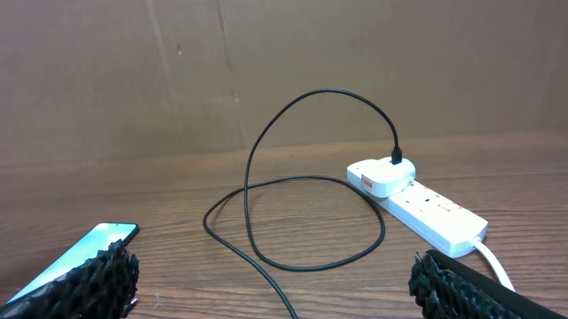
Operator: fingertips to the phone, forward component along the gripper's pointing direction only? (Unit: cm)
Robot: 26.3 centimetres
Operator: Quick one: is the phone leftward of the tool tip? Return a boolean.
Robot: True
